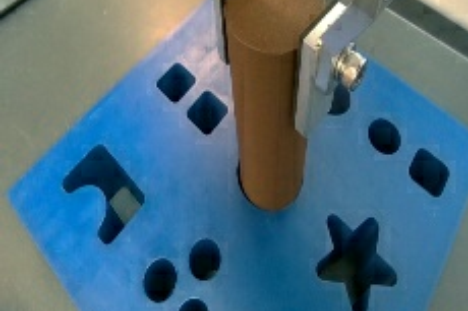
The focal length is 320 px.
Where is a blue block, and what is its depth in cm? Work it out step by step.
Pixel: (121, 273)
Opposite edges: (47, 152), (430, 296)
Size in the image = sqrt((430 - 47)**2 + (296 - 152)**2) = 409 px
Physical size ~ 24.8 cm
Distance from the camera = focal length * physical size / size in the image = 320 * 24.8 / 409 = 19.4 cm
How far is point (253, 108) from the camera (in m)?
0.135
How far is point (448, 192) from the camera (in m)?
0.204
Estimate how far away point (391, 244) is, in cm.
18.9
